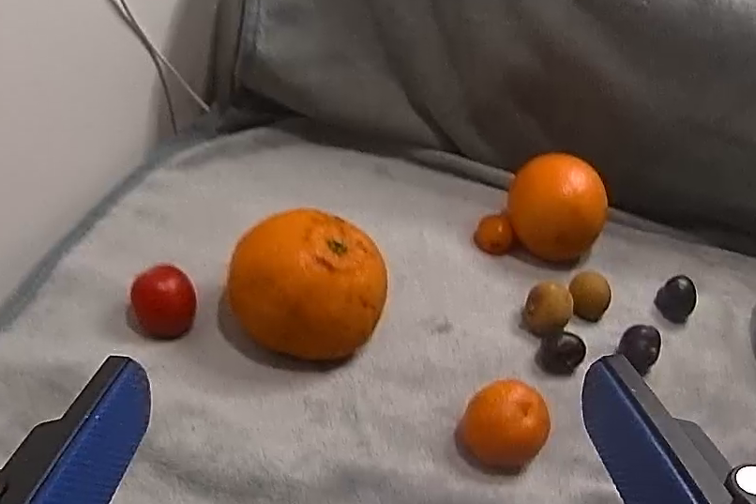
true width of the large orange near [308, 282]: 2.8 inches
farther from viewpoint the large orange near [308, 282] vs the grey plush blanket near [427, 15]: The grey plush blanket
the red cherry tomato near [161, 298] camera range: 9.6 inches
